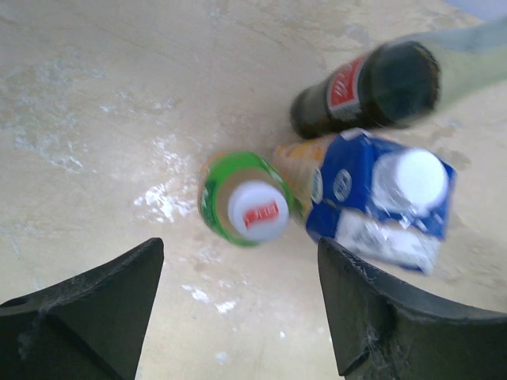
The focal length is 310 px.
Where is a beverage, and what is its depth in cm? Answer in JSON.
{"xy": [414, 75], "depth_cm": 17.3}
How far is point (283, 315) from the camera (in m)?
0.405
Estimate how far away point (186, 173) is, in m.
0.362
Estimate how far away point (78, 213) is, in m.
0.347
